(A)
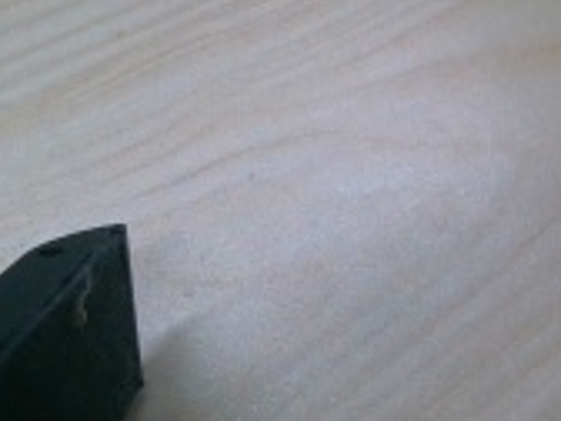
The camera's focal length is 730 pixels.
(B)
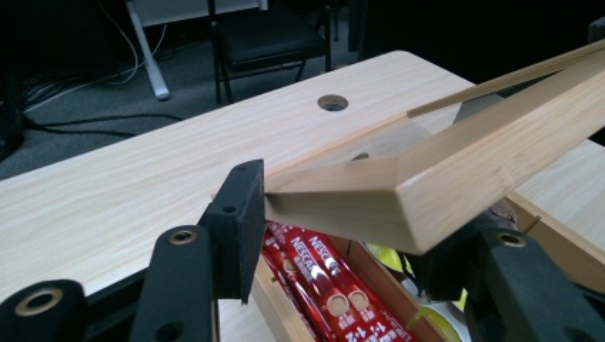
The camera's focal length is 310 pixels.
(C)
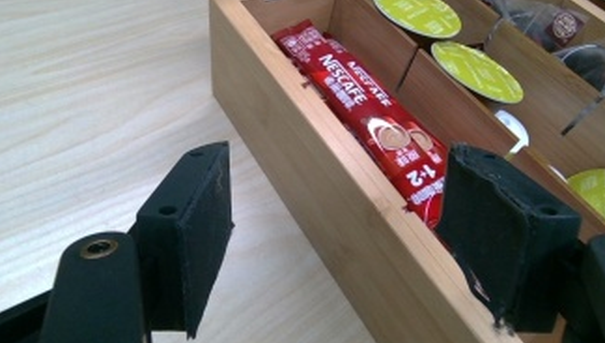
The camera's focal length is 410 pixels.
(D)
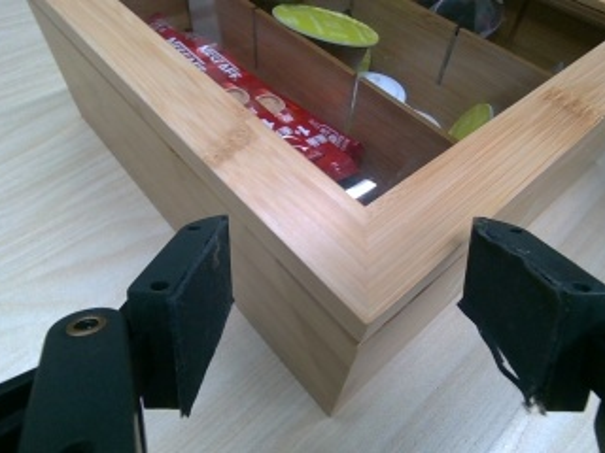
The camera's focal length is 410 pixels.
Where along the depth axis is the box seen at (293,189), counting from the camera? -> 11.1 centimeters.
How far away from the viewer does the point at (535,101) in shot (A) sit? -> 11.9 centimeters.
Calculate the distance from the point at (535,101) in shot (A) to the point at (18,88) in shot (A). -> 8.9 centimeters.
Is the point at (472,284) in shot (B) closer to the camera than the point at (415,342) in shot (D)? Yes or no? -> Yes.
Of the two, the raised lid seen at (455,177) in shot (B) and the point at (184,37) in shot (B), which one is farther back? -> The point at (184,37) in shot (B).
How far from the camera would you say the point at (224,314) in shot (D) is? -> 9.2 centimeters.
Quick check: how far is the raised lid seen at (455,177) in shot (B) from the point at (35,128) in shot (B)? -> 190.8 centimeters.
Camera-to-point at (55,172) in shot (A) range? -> 12.2 centimeters.
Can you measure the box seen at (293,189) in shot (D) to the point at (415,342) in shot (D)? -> 10.2 centimeters.
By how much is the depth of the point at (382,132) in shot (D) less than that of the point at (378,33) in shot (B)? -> 129.4 centimeters.
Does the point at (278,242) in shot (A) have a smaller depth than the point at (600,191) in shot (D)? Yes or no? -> Yes.
